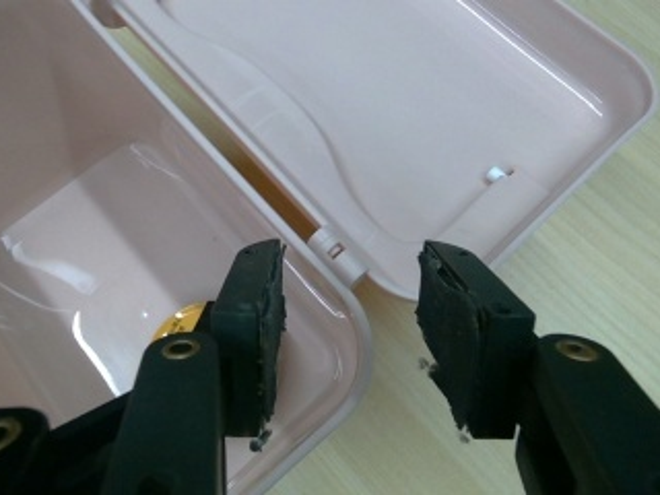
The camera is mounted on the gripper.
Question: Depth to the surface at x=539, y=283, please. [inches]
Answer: 10.6 inches, roughly.

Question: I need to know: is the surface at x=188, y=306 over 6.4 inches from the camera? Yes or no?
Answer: yes

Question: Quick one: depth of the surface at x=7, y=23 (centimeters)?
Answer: Estimated at 18.6 centimeters.

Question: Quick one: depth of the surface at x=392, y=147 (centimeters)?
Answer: Approximately 19.3 centimeters.

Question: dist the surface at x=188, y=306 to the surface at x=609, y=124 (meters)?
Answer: They're about 0.230 meters apart.

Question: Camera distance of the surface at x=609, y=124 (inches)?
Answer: It's 7.7 inches away.

